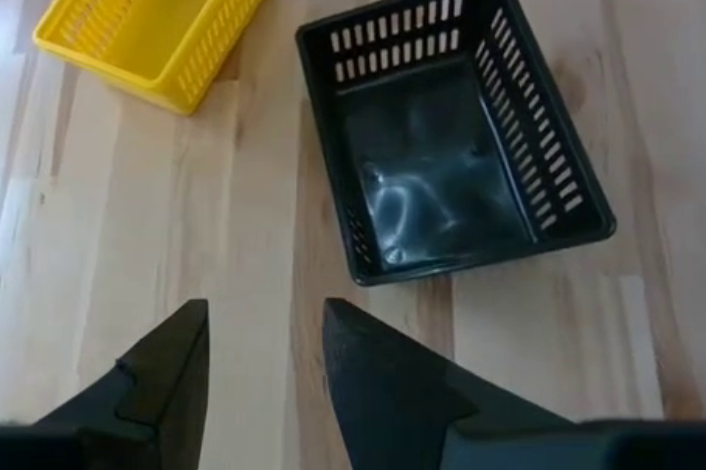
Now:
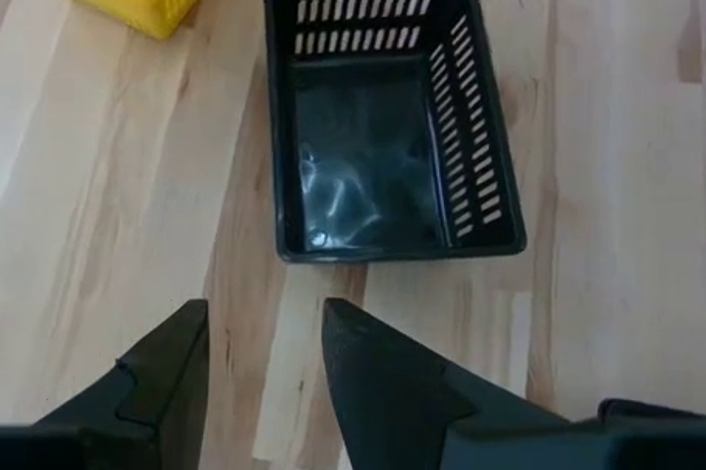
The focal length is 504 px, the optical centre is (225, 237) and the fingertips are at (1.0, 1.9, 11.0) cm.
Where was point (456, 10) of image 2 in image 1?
[491, 4]
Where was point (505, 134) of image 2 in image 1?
[567, 116]
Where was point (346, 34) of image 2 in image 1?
[385, 52]
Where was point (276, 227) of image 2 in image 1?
[346, 253]
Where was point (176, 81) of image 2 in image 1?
[230, 131]
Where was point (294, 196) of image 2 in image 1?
[362, 218]
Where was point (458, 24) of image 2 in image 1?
[496, 17]
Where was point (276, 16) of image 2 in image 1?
[311, 53]
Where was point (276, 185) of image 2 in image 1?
[339, 212]
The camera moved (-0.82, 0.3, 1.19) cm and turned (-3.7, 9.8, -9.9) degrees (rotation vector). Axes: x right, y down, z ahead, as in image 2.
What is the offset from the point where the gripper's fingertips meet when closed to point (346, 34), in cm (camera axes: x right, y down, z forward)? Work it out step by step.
In image 1: (385, 52)
Lens distortion: small
Corrected for the turn = (385, 52) rotated by (3.7, -9.8, 9.9) degrees = (328, 46)
Shift in x = 328 − 346 = -18 px
Pixels from centre = 328 − 225 = 103 px
Depth = (focal length × move right − pixels from centre × move ahead) / shift = (504 × (-0.82) − 103 × 1.19) / (-18) = (-413.28 − 122.57) / (-18) = -535.85 / (-18) = 29.8 cm
Right of the camera = (x − centre x) × depth / focal length = (346 − 225) × 29.8 / 504 = 7.2 cm
Down from the camera = (y − centre y) × depth / focal length = (34 − 237) × 29.8 / 504 = -12.0 cm
Offset = (right, down, depth) − fingertips = (7.2, -12.0, 29.8) − (1.0, 1.9, 11.0) = (6.2, -13.9, 18.8) cm
If I closed now, would that point be between the fingertips? no
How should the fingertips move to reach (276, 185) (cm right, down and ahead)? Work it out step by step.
In image 1: (339, 212)
Lens distortion: small
Corrected for the turn = (339, 212) rotated by (3.7, -9.8, 9.9) degrees = (257, 193)
Shift in x = 257 − 276 = -19 px
Pixels from centre = 257 − 225 = 32 px
Depth = (focal length × move right − pixels from centre × move ahead) / shift = (504 × (-0.82) − 32 × 1.19) / (-19) = (-413.28 − 38.08) / (-19) = -451.36 / (-19) = 23.8 cm
Right of the camera = (x − centre x) × depth / focal length = (276 − 225) × 23.8 / 504 = 2.4 cm
Down from the camera = (y − centre y) × depth / focal length = (185 − 237) × 23.8 / 504 = -2.5 cm
Offset = (right, down, depth) − fingertips = (2.4, -2.5, 23.8) − (1.0, 1.9, 11.0) = (1.4, -4.4, 12.8) cm
If I closed now, would that point be between the fingertips? no
